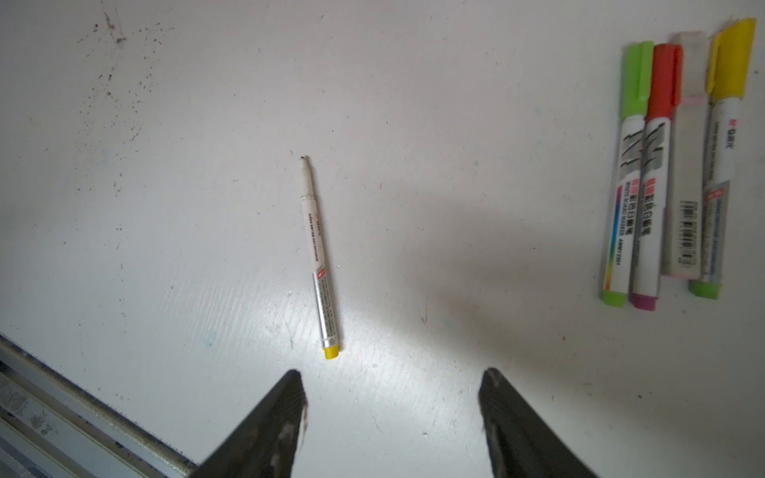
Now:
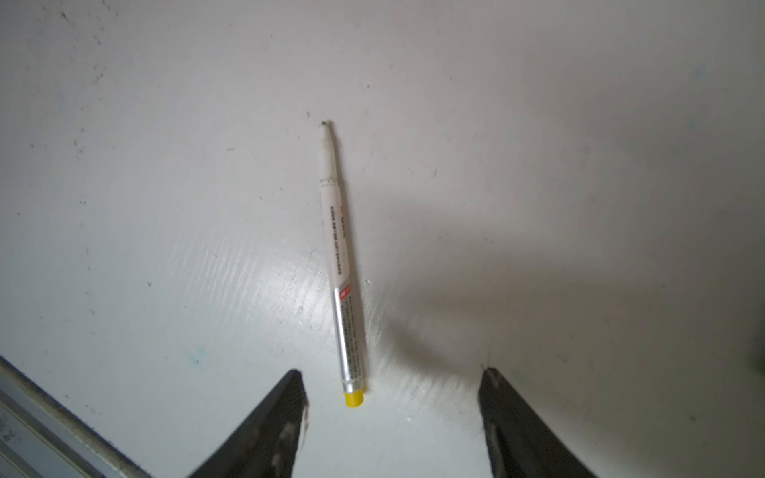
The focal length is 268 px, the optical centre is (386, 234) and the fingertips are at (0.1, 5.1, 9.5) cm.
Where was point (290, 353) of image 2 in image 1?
[283, 327]
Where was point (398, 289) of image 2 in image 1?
[360, 268]
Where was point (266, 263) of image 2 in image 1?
[263, 261]
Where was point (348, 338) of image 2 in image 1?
[325, 307]
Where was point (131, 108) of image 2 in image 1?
[159, 156]
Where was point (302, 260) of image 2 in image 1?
[290, 256]
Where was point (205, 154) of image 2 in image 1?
[215, 185]
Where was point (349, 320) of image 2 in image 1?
[325, 293]
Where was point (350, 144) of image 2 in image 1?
[321, 170]
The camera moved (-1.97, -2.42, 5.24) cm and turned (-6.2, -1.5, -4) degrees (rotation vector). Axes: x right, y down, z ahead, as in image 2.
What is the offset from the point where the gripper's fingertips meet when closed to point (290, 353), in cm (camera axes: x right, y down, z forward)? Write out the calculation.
In image 1: (283, 327)
Lens distortion: small
Corrected for the turn = (283, 327) rotated by (6.2, 1.5, 4) degrees = (289, 288)
Disparity in y = 288 - 353 = -65 px
Pixels from centre = 288 - 234 = 54 px
Depth = (focal length × move down - pixels from centre × move ahead) / disparity = (268 × (-2.42) - 54 × 5.24) / (-65) = (-648.56 - 282.96) / (-65) = -931.52 / (-65) = 14.3 cm
Right of the camera ≈ -5.1 cm
Down from the camera ≈ 5.9 cm
From the fingertips = (right, down, depth) - fingertips = (-5.1, 5.9, 14.3) - (0.1, 5.1, 9.5) = (-5.2, 0.8, 4.8) cm
Between the fingers? no
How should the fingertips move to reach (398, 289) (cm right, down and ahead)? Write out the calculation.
In image 1: (360, 268)
Lens distortion: small
Corrected for the turn = (360, 268) rotated by (6.2, 1.5, 4) degrees = (366, 237)
Disparity in y = 237 - 289 = -52 px
Pixels from centre = 237 - 234 = 3 px
Depth = (focal length × move down - pixels from centre × move ahead) / disparity = (268 × (-2.42) - 3 × 5.24) / (-52) = (-648.56 - 15.72) / (-52) = -664.28 / (-52) = 12.8 cm
Right of the camera ≈ 0.6 cm
Down from the camera ≈ 2.4 cm
From the fingertips = (right, down, depth) - fingertips = (0.6, 2.4, 12.8) - (0.1, 5.1, 9.5) = (0.5, -2.7, 3.3) cm
Between the fingers? no
